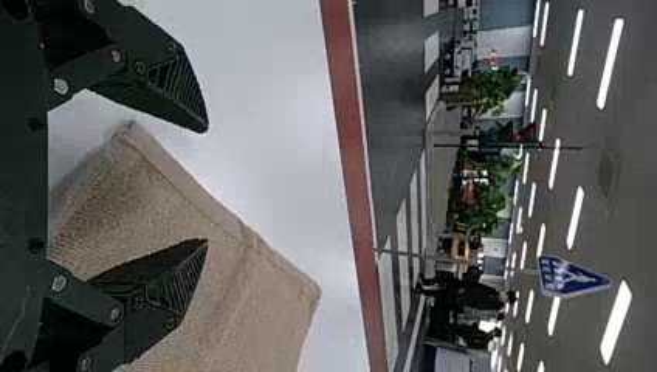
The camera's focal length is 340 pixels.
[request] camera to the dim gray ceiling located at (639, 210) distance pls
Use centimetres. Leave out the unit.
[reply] 371.6
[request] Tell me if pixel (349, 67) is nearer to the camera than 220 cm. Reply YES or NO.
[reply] NO.
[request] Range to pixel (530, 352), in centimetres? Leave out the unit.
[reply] 896.9
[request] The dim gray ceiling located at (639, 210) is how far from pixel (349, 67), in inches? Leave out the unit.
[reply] 143.7
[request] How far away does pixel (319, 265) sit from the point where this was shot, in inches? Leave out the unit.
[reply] 18.6
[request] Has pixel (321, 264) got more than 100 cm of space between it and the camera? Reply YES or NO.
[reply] NO.
